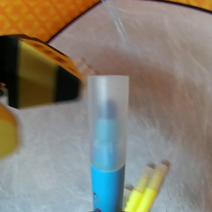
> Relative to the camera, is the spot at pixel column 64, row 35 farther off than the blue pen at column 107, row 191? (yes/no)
yes
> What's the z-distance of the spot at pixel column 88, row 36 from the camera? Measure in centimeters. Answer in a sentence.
The spot at pixel column 88, row 36 appears at a camera distance of 47.2 centimeters.
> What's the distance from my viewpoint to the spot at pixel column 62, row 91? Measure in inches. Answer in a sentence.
The spot at pixel column 62, row 91 appears at a camera distance of 4.7 inches.
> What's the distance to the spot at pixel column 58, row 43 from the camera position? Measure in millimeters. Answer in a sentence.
From the viewpoint of this photo, the spot at pixel column 58, row 43 is 521 millimeters away.
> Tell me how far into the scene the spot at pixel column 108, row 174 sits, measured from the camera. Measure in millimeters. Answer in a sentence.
From the viewpoint of this photo, the spot at pixel column 108, row 174 is 66 millimeters away.
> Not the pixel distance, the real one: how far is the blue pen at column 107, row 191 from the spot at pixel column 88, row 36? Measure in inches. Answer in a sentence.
The Euclidean distance from the blue pen at column 107, row 191 to the spot at pixel column 88, row 36 measures 18.5 inches.
